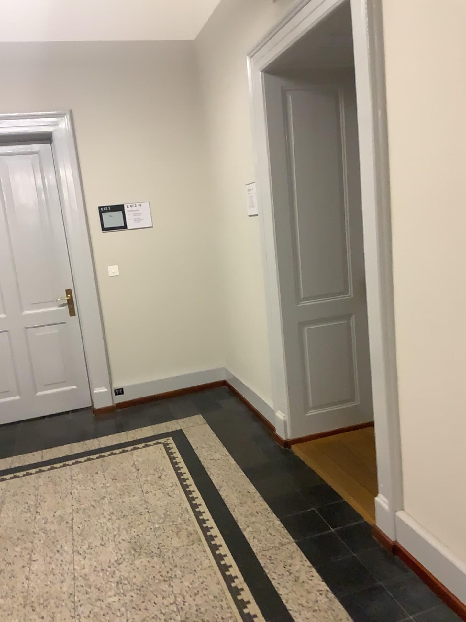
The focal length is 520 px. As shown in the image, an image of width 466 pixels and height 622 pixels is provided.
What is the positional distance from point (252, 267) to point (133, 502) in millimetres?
1697

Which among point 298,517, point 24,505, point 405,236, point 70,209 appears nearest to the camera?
point 405,236

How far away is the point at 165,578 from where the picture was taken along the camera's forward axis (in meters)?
2.25

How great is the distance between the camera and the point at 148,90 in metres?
4.28

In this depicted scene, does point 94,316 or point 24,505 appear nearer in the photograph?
point 24,505

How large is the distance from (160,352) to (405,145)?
3.18 metres

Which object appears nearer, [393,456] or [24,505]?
[393,456]

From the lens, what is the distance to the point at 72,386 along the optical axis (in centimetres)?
455

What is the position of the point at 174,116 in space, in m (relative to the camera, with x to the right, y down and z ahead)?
(-0.48, -1.59, 4.38)

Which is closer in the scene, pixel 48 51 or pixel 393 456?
pixel 393 456

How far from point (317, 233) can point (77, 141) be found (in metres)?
2.18

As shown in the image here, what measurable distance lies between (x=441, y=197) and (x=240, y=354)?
2672 millimetres

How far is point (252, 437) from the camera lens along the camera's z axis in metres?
3.62

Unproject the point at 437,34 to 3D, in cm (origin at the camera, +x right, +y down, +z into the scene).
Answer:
(66, -87, 166)

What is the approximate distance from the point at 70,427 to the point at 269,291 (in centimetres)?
209

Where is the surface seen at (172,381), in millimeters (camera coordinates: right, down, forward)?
(-536, 695, 4645)

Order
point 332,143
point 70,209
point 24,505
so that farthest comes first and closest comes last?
1. point 70,209
2. point 332,143
3. point 24,505

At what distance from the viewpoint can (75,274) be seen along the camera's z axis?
4.40 metres

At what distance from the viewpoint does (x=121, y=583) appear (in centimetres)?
225

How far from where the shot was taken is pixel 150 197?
173 inches

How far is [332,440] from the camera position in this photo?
11.0 ft

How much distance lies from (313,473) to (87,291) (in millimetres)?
2438

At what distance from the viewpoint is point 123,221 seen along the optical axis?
434cm
